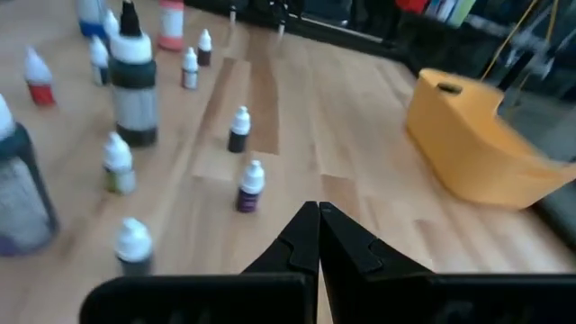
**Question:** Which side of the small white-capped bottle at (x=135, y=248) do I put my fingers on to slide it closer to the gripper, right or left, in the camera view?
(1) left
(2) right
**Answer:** 1

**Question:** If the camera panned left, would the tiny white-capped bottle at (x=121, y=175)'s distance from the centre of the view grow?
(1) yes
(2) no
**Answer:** 2

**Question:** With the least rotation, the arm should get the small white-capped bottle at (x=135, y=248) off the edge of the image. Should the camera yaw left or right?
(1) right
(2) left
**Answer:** 1

